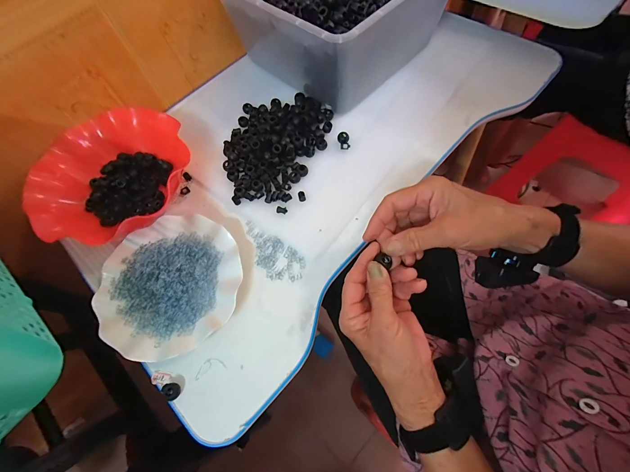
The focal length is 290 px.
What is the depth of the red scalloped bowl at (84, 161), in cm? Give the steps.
Endpoints: (27, 176), (182, 176)
True size ≈ 23.1 cm
Size in the image = 182 - 27 = 155 px
Distance from the camera = focal length × true size / size in the image = 290 × 23.1 / 155 = 43.2 cm
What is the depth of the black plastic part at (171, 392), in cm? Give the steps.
Endpoints: (164, 396), (179, 384)
True size ≈ 2.1 cm
Size in the image = √((179 - 164)² + (396 - 384)²) = 19 px
Distance from the camera = focal length × true size / size in the image = 290 × 2.1 / 19 = 32.1 cm
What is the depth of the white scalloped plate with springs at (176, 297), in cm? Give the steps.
Endpoints: (93, 296), (236, 296)
True size ≈ 18.2 cm
Size in the image = 236 - 93 = 143 px
Distance from the camera = focal length × true size / size in the image = 290 × 18.2 / 143 = 36.9 cm
